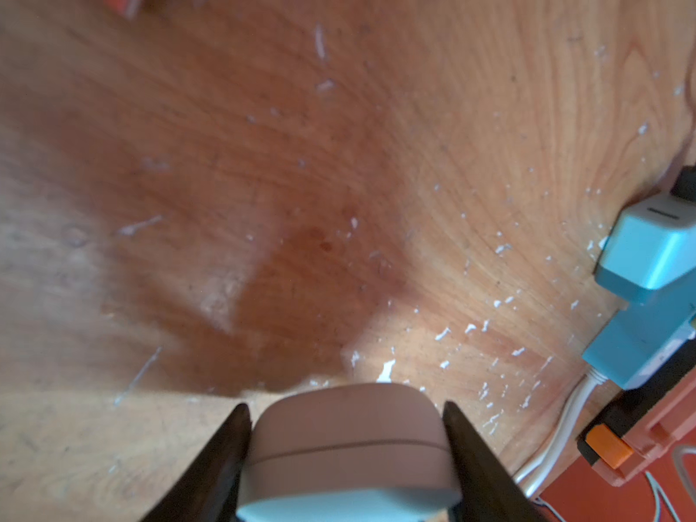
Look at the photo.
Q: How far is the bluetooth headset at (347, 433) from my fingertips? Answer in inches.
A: 1.1 inches
